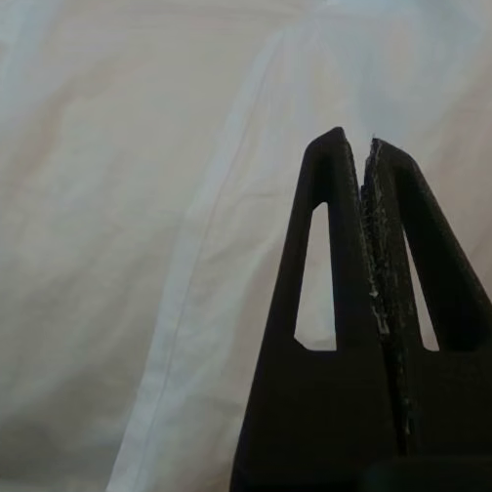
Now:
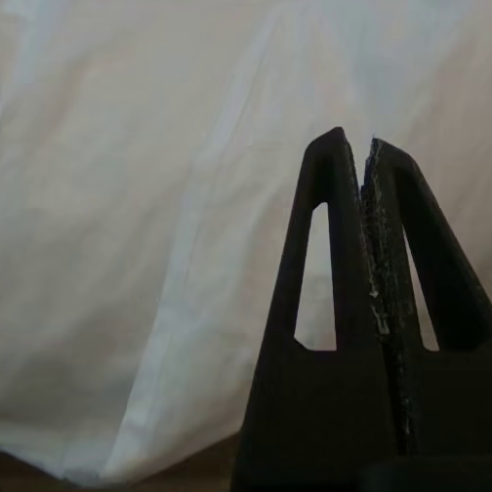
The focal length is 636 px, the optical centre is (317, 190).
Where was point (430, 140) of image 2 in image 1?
[445, 183]
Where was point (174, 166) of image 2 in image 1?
[163, 213]
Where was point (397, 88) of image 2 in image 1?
[407, 129]
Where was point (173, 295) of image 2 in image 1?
[162, 356]
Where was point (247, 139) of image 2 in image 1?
[243, 184]
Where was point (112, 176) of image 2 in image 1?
[97, 223]
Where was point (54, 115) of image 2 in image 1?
[33, 156]
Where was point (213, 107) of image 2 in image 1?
[206, 148]
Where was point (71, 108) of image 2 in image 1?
[53, 148]
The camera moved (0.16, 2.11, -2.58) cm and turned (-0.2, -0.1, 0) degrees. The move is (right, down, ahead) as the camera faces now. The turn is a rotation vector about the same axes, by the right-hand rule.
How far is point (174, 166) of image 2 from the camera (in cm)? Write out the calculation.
In image 1: (163, 213)
Lens distortion: small
Without the rotation = (163, 213) rotated by (0.2, 0.1, 0) degrees = (164, 211)
Shift in y = 211 - 166 = 45 px
Pixels from centre = 211 - 190 = 21 px
Depth = (focal length * move down - pixels from centre * move ahead) / shift = (636 * 2.11 - 21 * (-2.58)) / 45 = (1341.96 - (-54.18)) / 45 = 1396.14 / 45 = 31.0 cm
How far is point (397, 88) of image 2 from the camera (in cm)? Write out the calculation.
In image 1: (407, 129)
Lens distortion: small
Without the rotation = (407, 129) rotated by (0.2, 0.1, 0) degrees = (408, 127)
Shift in y = 127 - 88 = 39 px
Pixels from centre = 127 - 190 = -63 px
Depth = (focal length * move down - pixels from centre * move ahead) / shift = (636 * 2.11 - (-63) * (-2.58)) / 39 = (1341.96 - 162.54) / 39 = 1179.42 / 39 = 30.2 cm
